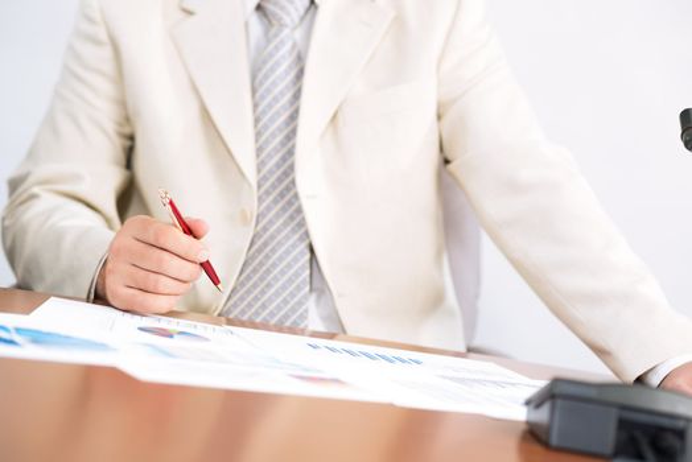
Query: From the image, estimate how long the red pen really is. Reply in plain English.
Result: The true length of the red pen, not its pixel size, is 0.13 m.
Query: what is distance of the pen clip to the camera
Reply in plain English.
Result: From the lens, the pen clip is about 1.25 m away.
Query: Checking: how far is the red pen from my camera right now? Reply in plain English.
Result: Relative to the camera, the red pen sits at a depth of 1.31 m.
